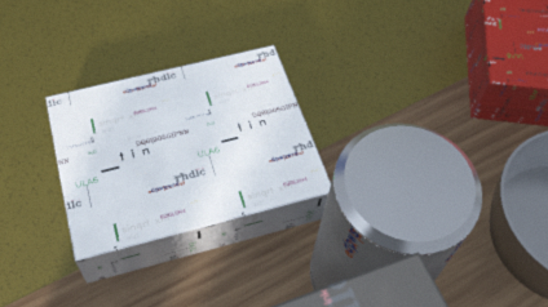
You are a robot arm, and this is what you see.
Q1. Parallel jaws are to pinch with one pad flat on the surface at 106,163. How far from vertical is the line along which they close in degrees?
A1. 0°

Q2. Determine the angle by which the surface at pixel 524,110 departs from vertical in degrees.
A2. 0°

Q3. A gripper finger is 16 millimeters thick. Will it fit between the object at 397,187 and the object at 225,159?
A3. no

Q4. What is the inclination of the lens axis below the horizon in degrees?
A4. 60°

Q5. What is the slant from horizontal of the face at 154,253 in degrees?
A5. 90°

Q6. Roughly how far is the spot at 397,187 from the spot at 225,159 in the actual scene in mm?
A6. 131 millimeters

